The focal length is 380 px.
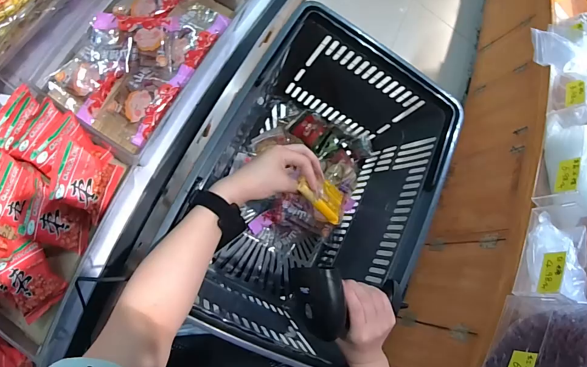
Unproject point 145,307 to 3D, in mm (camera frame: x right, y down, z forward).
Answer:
(-147, 126, 338)

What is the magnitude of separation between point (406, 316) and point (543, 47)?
1077 mm

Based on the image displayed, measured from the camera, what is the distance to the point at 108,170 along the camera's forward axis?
1.407ft

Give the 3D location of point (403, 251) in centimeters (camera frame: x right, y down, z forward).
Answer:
(15.8, 10.1, 52.3)

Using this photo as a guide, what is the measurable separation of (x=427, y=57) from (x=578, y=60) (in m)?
1.031

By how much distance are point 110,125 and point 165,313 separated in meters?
0.283

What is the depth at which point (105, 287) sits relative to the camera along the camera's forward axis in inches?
20.27

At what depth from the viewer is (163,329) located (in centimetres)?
33.6

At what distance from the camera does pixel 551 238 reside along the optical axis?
80.4 centimetres

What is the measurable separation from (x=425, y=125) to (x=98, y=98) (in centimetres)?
53.9

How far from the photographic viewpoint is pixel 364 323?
396 millimetres

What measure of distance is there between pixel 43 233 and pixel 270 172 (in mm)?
296

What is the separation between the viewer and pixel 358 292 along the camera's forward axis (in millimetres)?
409

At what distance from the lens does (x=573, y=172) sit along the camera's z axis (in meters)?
0.790

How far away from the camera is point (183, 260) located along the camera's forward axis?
0.379m

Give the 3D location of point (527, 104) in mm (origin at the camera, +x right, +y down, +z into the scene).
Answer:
(841, -264, 1139)

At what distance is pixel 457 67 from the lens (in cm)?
181.8
